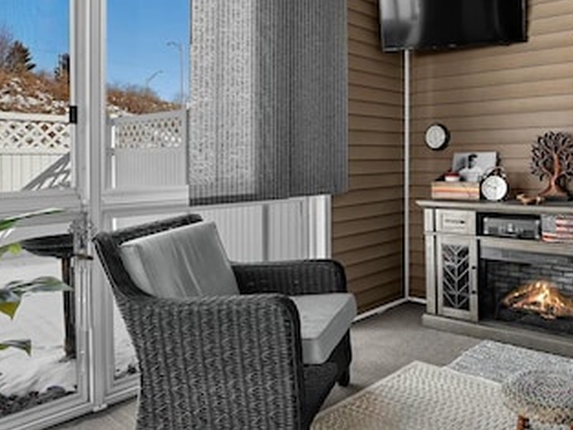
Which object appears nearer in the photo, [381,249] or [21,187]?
[21,187]

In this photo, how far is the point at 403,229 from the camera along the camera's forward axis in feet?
14.5

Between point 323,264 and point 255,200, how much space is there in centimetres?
70

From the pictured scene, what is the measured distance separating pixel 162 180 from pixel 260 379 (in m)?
1.44

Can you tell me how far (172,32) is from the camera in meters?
3.13

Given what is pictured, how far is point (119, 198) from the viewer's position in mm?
2967

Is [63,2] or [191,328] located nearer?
[191,328]

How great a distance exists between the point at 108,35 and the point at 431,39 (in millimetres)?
2218

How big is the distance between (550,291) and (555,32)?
182 centimetres

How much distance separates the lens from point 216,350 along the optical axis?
2.16 meters

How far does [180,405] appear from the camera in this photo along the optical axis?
227cm

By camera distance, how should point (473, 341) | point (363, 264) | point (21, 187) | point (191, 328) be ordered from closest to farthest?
point (191, 328) < point (21, 187) < point (473, 341) < point (363, 264)

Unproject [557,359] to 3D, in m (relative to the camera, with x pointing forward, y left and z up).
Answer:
(3.01, -1.64, -0.88)

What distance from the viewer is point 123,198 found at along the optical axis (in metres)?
2.98

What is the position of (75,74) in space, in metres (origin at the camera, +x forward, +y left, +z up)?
(2.78, 1.00, 0.71)

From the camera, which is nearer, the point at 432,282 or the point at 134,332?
the point at 134,332

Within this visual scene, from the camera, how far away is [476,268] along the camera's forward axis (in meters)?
3.47

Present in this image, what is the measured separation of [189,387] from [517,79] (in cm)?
298

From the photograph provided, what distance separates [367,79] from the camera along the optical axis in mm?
4049

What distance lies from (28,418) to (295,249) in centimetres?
171

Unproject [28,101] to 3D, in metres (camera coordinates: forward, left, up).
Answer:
(2.70, 1.17, 0.55)

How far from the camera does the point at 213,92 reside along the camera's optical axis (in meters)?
3.06

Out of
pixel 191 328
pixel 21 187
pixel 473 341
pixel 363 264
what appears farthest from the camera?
pixel 363 264
